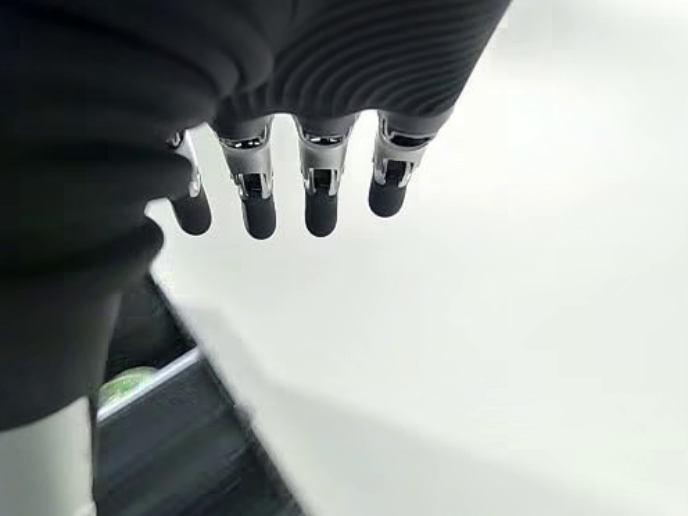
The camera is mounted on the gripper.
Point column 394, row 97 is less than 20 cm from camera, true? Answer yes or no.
Yes.

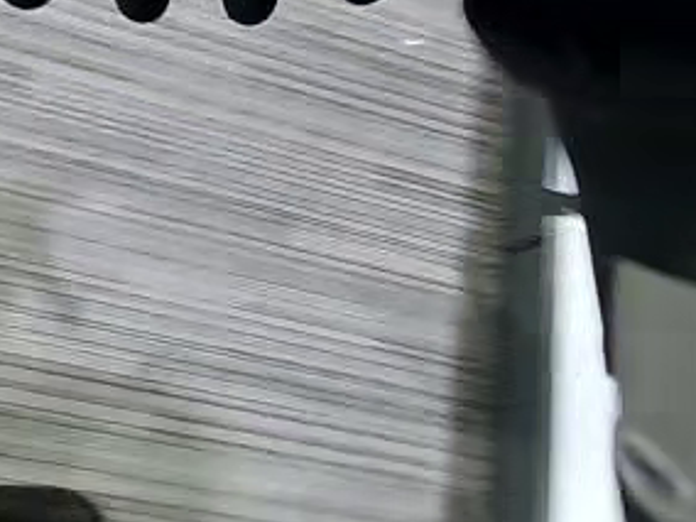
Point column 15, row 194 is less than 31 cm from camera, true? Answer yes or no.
No.

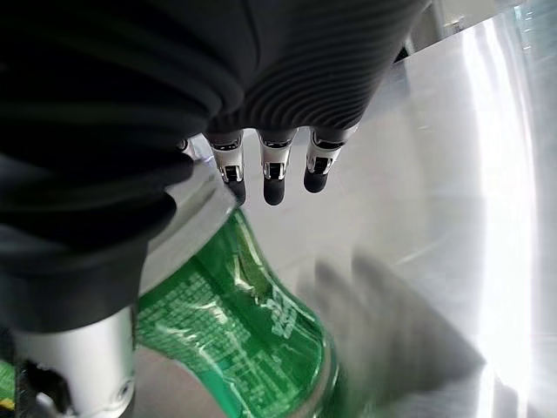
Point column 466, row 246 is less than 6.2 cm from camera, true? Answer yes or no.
No.

